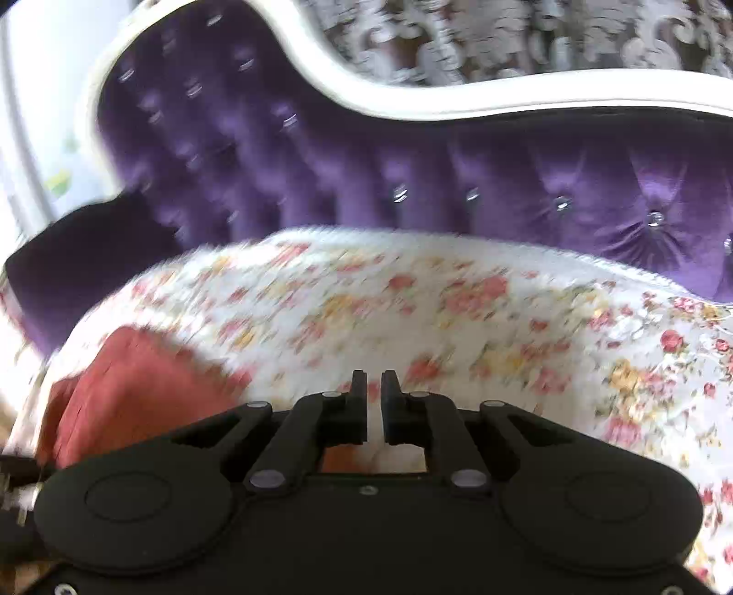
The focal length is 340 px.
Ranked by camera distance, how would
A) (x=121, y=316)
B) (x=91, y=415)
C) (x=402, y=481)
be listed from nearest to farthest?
(x=402, y=481) < (x=91, y=415) < (x=121, y=316)

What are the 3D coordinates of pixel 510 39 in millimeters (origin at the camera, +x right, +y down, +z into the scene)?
(149, -278, 261)

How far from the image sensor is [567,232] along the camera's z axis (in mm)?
286

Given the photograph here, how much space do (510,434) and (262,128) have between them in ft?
1.66

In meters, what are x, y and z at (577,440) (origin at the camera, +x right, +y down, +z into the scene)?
(0.048, 0.032, 0.064)

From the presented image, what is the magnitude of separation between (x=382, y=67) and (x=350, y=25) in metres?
0.08

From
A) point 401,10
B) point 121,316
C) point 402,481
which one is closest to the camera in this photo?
point 402,481

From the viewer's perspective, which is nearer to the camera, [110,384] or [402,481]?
[402,481]

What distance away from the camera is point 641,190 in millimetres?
217

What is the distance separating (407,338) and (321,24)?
17.54 inches

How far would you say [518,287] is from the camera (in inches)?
10.78

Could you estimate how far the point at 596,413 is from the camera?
0.543 ft

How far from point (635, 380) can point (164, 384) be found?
13.99 inches

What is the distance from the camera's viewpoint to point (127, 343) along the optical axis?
1.039 feet

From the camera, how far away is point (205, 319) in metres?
0.36

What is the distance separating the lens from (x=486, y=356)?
0.743ft

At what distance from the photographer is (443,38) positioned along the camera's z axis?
13.89 inches

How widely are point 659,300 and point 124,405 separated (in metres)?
0.48

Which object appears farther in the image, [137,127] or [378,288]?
[137,127]

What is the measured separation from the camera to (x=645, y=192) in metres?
0.21

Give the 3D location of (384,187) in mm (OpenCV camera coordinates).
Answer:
(17, -140, 406)

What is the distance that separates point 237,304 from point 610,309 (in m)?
0.37

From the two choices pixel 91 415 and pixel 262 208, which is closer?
pixel 91 415
